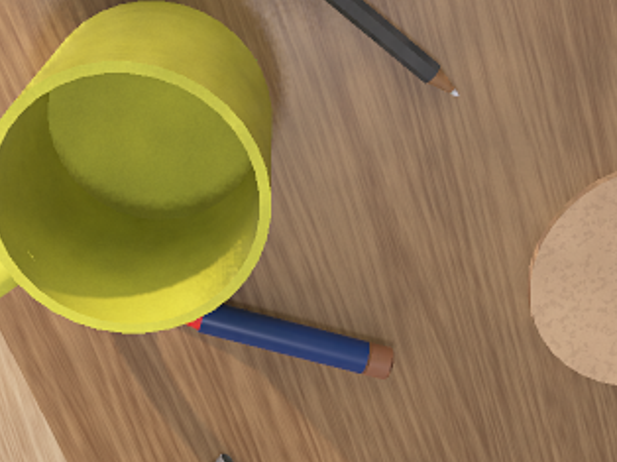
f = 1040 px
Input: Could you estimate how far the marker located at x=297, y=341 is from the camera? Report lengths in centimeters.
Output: roughly 36.6 centimeters
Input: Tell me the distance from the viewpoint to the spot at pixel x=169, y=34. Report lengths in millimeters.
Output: roughly 290 millimeters
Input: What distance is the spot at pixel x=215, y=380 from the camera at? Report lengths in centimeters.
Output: roughly 38.5 centimeters
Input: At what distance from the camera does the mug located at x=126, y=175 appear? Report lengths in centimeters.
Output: roughly 34.8 centimeters
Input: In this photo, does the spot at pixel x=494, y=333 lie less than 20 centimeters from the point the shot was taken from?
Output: no
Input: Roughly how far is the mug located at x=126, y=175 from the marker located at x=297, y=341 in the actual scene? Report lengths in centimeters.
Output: roughly 8.3 centimeters
